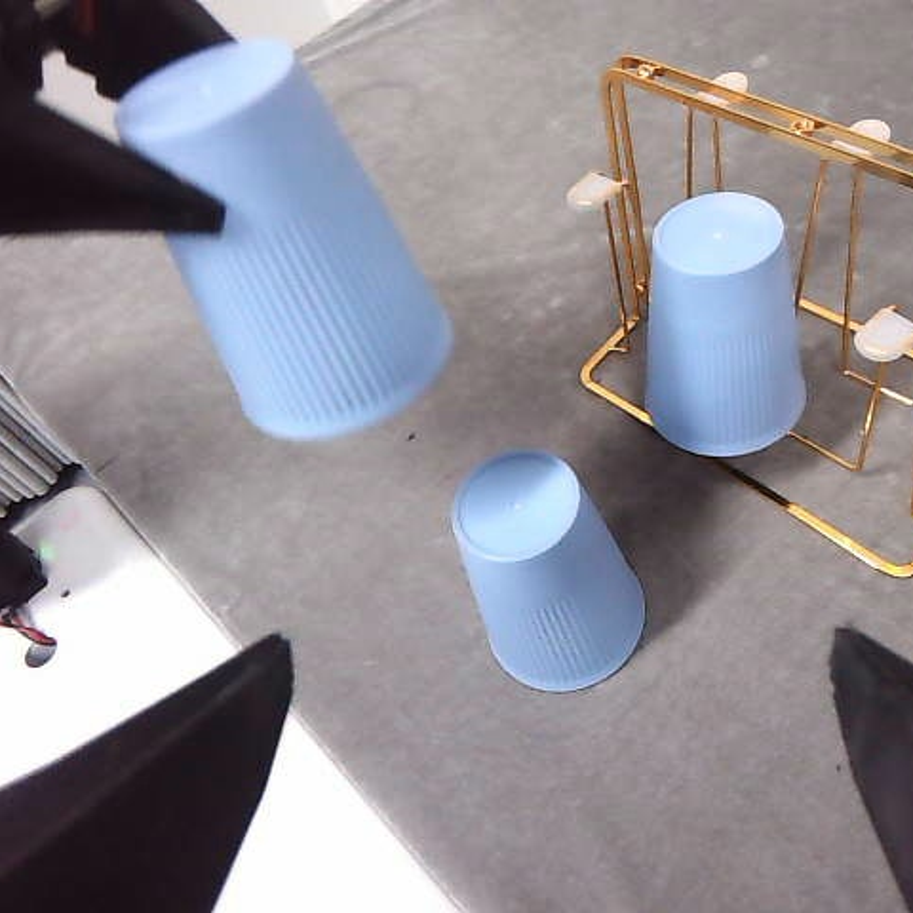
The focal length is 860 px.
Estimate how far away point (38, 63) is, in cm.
22.5
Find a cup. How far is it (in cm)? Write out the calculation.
Pixel: (328, 324)
Endpoints: (201, 52), (372, 423)
Span in pixels = √((372 − 201)² + (423 − 52)²) = 409 px
Physical span ≈ 10.5 cm
Distance from the camera = focal length × physical span ÷ span in pixels = 860 × 10.5 ÷ 409 = 22.1 cm
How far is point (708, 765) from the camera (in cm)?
38.4
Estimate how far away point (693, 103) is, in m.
0.386
